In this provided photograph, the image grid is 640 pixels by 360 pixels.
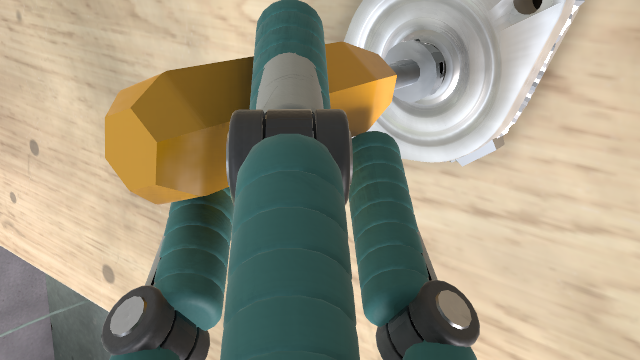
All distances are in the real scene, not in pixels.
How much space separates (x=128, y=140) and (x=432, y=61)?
10.7 cm

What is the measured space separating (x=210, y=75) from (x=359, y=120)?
4.7 centimetres

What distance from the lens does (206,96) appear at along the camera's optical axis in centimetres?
10.9

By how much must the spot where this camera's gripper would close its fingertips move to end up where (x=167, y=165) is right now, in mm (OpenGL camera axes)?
(-20, -5, 28)

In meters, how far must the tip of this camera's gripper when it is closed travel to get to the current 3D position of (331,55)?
0.027

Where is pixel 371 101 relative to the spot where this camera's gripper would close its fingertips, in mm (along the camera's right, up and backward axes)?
(19, 12, -18)

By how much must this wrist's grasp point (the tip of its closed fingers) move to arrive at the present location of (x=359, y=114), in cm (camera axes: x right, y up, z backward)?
(1.6, 0.9, -1.5)

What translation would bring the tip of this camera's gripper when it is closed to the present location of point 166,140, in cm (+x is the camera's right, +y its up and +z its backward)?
(-2.0, 0.0, 3.0)

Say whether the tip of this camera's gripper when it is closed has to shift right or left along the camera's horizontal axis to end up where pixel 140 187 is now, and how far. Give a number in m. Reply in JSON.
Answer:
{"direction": "left", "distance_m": 0.026}

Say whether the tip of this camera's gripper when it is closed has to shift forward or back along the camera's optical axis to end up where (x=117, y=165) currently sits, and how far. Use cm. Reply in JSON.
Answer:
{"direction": "back", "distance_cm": 2.2}

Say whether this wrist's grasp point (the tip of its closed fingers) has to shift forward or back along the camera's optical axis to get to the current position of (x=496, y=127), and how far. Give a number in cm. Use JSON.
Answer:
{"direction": "forward", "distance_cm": 5.5}

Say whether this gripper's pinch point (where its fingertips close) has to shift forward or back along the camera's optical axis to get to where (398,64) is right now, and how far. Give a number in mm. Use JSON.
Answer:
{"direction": "forward", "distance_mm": 47}

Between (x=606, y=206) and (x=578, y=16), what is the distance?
0.060 meters

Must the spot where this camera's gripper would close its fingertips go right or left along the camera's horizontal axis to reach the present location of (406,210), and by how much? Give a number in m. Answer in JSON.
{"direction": "right", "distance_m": 0.025}

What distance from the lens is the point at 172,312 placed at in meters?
0.110

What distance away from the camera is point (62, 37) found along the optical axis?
13.60 inches

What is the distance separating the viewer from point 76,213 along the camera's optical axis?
38.6 cm

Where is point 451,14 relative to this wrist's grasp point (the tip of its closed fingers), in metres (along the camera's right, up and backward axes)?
(0.047, 0.044, -0.054)

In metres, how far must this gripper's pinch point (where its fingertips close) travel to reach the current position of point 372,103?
0.030

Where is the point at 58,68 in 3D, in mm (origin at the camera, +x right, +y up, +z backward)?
(-154, 66, -356)
